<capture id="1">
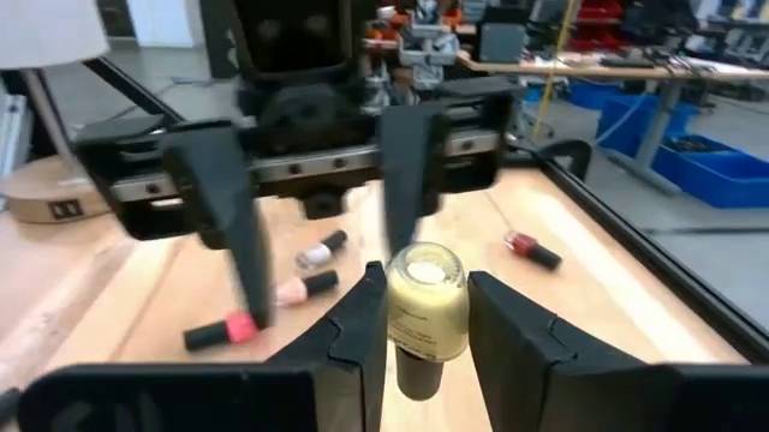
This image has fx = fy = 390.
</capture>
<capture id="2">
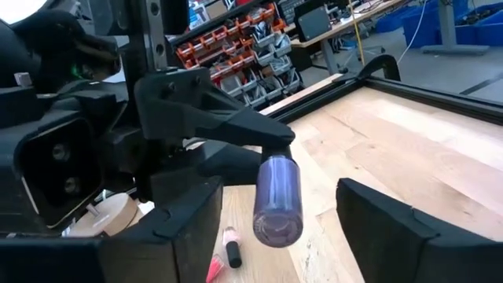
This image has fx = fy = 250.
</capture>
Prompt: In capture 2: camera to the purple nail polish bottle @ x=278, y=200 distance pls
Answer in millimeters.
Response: 85 mm

